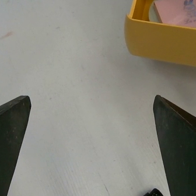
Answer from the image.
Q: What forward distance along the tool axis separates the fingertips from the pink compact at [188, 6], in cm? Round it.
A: Around 15 cm
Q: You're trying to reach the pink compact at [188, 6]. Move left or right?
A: Right
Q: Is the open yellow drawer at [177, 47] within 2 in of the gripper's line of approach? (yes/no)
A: No
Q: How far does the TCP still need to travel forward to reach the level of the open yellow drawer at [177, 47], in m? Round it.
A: Around 0.10 m
